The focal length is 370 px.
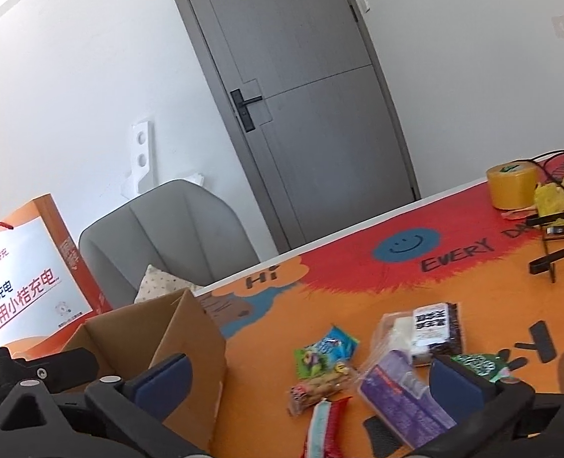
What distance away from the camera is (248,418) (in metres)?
0.30

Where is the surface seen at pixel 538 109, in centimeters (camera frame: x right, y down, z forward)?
(66.5, -33.8, 78.7)

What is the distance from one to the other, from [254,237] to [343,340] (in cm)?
175.9

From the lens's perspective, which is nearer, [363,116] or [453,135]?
[453,135]

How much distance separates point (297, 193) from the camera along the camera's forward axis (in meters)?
2.02

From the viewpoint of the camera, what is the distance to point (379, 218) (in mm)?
601

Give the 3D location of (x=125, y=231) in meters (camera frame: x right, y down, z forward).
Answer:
(-0.439, -0.002, 0.991)

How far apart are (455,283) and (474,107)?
3.319 ft

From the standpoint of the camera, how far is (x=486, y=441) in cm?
5.7

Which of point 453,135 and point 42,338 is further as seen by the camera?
point 453,135

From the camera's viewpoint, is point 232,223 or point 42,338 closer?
point 42,338

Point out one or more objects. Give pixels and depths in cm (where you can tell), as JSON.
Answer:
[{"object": "tape roll", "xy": [513, 185], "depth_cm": 43.4}, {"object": "green packet", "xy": [480, 366]}, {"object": "white label", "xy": [435, 332], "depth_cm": 26.7}, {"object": "purple packet", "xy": [403, 399], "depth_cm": 21.7}, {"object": "red-white bar", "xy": [323, 429], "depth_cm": 23.6}, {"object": "blue-green packet", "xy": [328, 351], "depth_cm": 31.2}]

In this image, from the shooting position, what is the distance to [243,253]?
1.03m

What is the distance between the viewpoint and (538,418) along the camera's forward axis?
67 mm

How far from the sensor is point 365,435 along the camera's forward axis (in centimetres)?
23.6

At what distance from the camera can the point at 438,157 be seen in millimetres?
1598

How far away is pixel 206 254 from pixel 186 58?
1236 mm

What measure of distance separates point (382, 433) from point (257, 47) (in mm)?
1908
